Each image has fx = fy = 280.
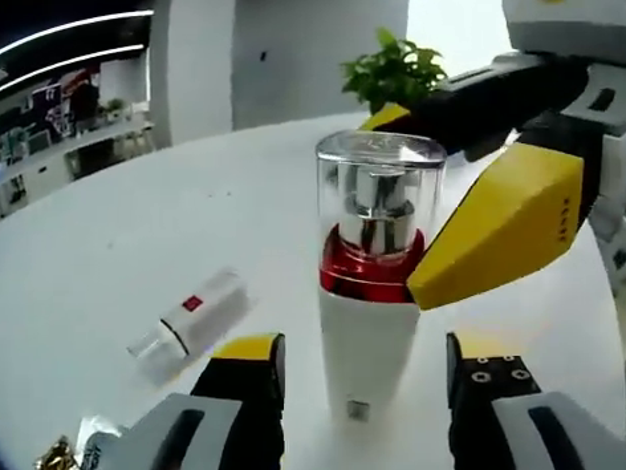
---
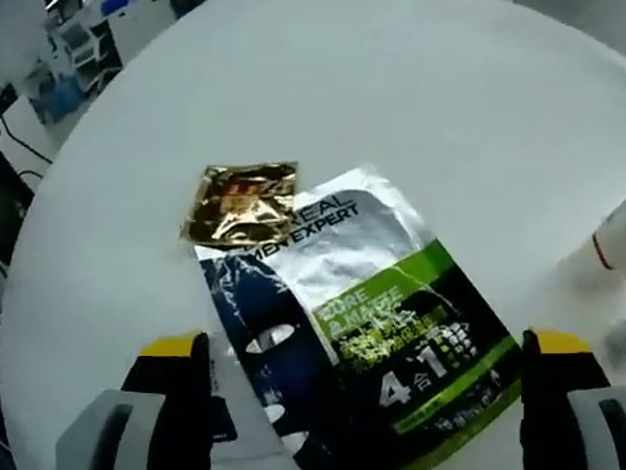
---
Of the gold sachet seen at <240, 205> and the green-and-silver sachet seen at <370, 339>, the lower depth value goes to the green-and-silver sachet.
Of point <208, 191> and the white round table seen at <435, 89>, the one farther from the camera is the white round table seen at <435, 89>.
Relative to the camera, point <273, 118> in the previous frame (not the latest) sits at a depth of 292.2 cm.
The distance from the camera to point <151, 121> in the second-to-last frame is 233.3 cm.
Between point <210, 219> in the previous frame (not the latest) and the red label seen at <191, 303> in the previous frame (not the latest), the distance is 20.7 cm.
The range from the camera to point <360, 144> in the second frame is 18.1 cm.
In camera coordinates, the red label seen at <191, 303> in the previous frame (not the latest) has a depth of 20.9 cm.
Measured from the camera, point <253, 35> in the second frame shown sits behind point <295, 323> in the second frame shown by 18.6 cm.
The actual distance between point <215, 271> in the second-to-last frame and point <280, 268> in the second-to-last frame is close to 7.3 cm.
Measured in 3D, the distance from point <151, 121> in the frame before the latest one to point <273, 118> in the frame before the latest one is 136.1 cm.
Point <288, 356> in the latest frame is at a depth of 11.9 cm.
